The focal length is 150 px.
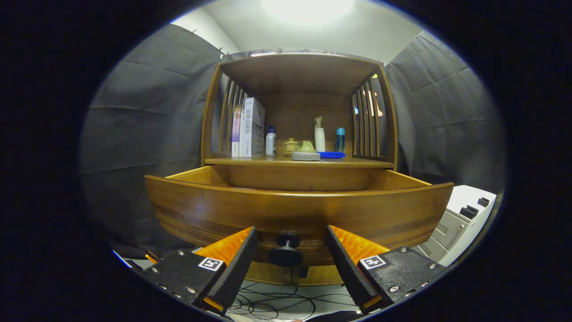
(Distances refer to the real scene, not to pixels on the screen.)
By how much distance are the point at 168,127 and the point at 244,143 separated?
0.654 meters

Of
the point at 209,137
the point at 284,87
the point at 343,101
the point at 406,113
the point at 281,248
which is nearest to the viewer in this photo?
the point at 281,248

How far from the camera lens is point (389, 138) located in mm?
337

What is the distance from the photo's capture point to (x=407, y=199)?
133mm

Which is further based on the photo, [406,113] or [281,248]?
[406,113]

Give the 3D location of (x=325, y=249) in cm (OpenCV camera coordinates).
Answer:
(4.2, 11.3, 14.6)

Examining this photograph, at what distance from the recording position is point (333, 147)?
0.672 m

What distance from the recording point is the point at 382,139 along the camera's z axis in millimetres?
1053

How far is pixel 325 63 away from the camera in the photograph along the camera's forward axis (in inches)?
14.26

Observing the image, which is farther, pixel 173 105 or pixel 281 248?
pixel 173 105

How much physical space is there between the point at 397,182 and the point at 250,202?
1.031 ft

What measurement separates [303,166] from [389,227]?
247 mm

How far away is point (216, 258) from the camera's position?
76mm

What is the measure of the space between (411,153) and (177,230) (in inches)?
53.20

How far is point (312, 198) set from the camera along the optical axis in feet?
0.461

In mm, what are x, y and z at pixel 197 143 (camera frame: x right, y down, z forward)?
(-630, -181, 846)

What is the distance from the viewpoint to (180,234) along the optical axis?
0.167 metres

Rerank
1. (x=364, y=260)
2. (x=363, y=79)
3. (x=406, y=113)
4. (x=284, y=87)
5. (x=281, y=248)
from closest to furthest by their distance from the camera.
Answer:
(x=364, y=260)
(x=281, y=248)
(x=363, y=79)
(x=284, y=87)
(x=406, y=113)

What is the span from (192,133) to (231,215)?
3.109 feet

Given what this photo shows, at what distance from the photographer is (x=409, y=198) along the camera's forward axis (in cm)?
13.2

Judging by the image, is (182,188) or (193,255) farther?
(182,188)

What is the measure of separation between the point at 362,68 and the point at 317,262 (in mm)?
617

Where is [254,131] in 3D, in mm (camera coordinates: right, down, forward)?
(-127, -149, 510)
